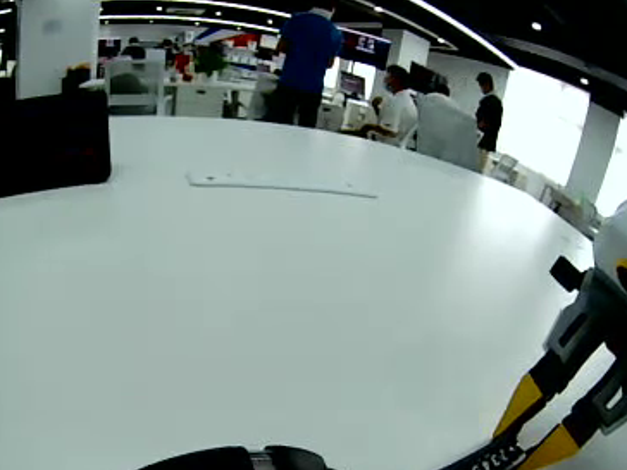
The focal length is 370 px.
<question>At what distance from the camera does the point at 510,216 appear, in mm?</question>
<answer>862 mm</answer>
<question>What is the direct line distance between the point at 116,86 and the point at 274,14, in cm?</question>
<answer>433.3 cm</answer>
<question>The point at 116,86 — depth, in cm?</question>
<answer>244.6 cm</answer>
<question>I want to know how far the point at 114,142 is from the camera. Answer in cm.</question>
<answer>59.0 cm</answer>
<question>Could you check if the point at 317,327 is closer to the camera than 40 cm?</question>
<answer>Yes</answer>
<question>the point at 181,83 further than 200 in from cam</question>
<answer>No</answer>
